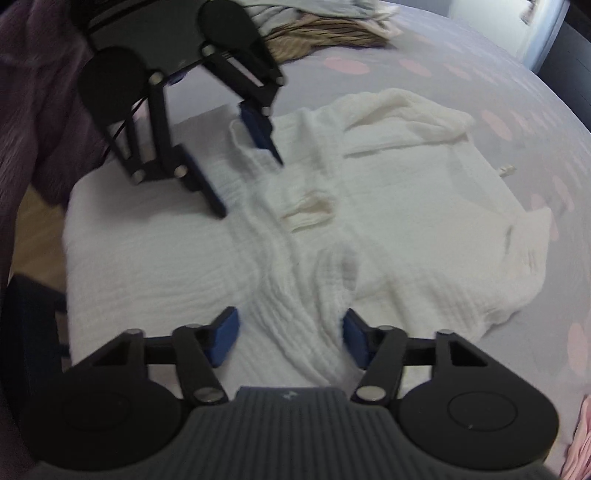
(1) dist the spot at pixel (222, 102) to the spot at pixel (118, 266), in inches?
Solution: My estimate is 9.2 in.
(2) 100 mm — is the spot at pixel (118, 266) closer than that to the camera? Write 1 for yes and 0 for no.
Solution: 0
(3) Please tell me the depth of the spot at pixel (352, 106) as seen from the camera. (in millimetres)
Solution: Close to 251 mm.
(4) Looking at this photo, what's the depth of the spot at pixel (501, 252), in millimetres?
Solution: Somewhere near 223 mm.
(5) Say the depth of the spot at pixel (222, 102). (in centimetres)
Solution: I'd say 29.2 cm.
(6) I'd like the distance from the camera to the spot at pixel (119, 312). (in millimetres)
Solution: Close to 144 mm.
